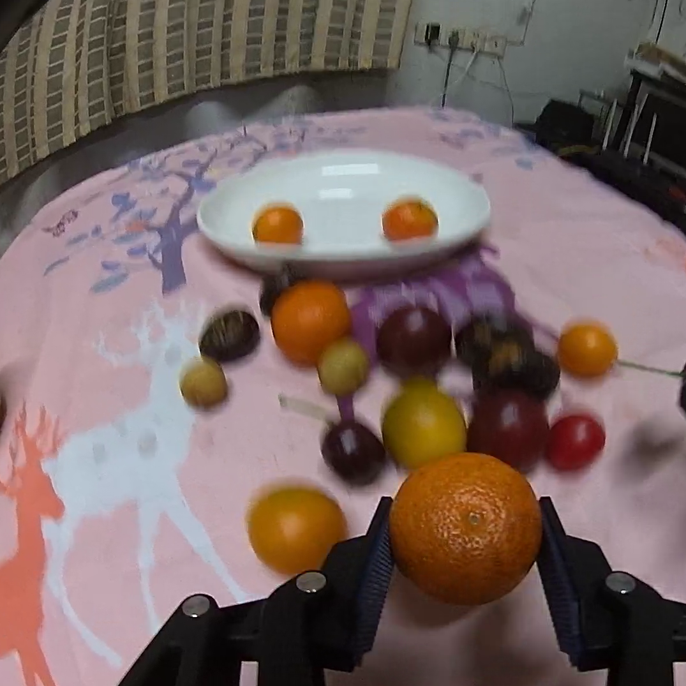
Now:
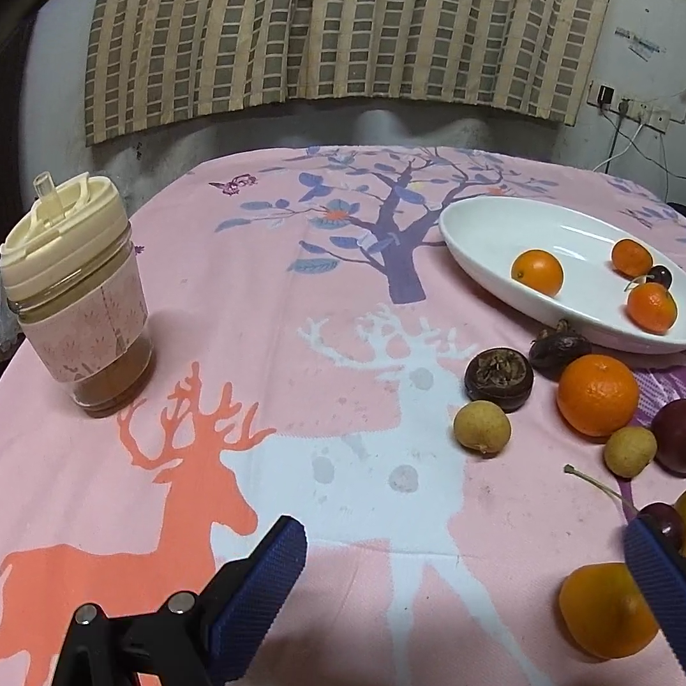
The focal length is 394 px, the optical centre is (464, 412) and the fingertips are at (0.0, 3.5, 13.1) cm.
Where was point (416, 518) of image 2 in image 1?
[155, 475]
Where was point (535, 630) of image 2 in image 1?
[238, 550]
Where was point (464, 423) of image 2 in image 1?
[182, 384]
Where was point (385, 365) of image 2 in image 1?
[146, 352]
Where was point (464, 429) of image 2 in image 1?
[183, 389]
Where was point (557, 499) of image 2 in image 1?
[270, 430]
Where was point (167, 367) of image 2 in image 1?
[11, 407]
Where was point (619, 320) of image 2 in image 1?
[375, 245]
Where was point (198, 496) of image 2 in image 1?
[32, 501]
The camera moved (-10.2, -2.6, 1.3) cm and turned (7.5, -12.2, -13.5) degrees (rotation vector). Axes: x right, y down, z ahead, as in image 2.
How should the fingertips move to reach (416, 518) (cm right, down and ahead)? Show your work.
In image 1: (155, 475)
Lens distortion: too large to triangulate
Depth ≈ 15.9 cm
Right of the camera = (x − centre x) × depth / focal length = (416 − 464) × 15.9 / 394 = -1.9 cm
Down from the camera = (y − centre y) × depth / focal length = (518 − 412) × 15.9 / 394 = 4.3 cm
From the fingertips = (right, down, depth) − fingertips = (-1.9, 4.3, 15.9) − (0.0, 3.5, 13.1) = (-1.9, 0.8, 2.8) cm
Between the fingers? no
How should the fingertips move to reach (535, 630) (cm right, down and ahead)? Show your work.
In image 1: (238, 550)
Lens distortion: too large to triangulate
Depth ≈ 13.3 cm
Right of the camera ≈ 2.7 cm
Down from the camera ≈ 8.4 cm
From the fingertips = (right, down, depth) − fingertips = (2.7, 8.4, 13.3) − (0.0, 3.5, 13.1) = (2.7, 4.9, 0.2) cm
Between the fingers? no
